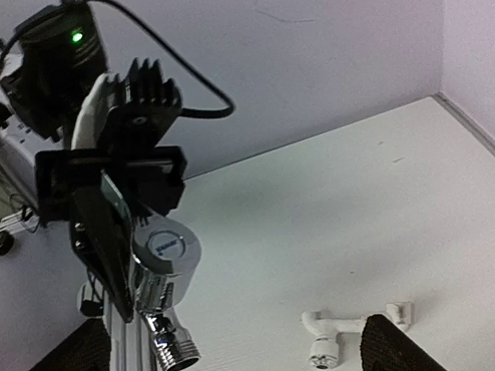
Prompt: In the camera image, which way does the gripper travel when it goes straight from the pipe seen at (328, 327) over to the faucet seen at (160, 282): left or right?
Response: left

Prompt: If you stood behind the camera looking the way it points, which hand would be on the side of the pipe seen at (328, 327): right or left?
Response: right

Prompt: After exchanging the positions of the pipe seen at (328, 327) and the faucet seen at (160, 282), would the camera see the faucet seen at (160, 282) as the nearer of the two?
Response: no

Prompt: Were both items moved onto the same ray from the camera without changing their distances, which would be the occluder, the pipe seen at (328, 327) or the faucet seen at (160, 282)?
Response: the faucet

